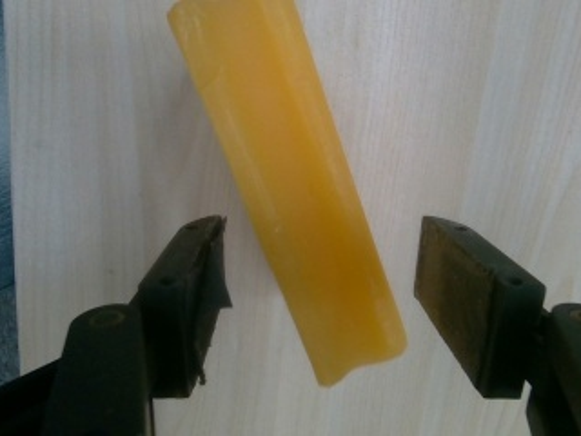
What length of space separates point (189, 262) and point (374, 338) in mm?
66

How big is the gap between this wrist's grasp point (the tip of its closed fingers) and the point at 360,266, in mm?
15

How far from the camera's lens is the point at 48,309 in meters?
0.167

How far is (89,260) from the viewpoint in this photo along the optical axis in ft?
0.542

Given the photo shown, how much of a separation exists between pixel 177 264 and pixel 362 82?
0.118 metres

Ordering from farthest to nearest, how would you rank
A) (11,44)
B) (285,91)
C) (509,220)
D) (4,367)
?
1. (4,367)
2. (509,220)
3. (11,44)
4. (285,91)

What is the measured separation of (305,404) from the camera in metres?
0.199

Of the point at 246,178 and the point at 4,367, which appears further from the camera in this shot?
the point at 4,367

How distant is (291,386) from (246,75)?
0.153 meters

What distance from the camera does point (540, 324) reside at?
7.1 cm

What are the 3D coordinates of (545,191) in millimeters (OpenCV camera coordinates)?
(120, -12, 187)

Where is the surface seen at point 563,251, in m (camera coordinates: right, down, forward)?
(0.136, 0.017, 0.197)

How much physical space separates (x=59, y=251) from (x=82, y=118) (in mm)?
56

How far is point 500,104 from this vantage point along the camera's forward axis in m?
0.173

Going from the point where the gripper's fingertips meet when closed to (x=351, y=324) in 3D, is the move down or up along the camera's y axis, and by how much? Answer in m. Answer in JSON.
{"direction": "down", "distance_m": 0.025}

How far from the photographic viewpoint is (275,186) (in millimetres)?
107

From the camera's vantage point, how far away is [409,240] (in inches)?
7.23

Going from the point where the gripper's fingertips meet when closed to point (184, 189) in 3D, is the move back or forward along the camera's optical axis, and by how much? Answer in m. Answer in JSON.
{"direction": "forward", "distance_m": 0.051}

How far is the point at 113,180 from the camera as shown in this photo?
6.24 inches

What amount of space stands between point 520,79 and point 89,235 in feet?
0.639

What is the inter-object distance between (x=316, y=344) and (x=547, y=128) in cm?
14.6

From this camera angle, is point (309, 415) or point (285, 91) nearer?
point (285, 91)

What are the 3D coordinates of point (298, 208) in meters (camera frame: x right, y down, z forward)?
(0.002, -0.003, 0.108)

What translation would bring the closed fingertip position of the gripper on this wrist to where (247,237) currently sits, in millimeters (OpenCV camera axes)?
(-26, 2, 59)

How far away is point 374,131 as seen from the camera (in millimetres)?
168

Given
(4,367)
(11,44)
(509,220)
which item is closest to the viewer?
(11,44)

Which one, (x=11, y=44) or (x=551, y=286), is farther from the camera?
(x=551, y=286)
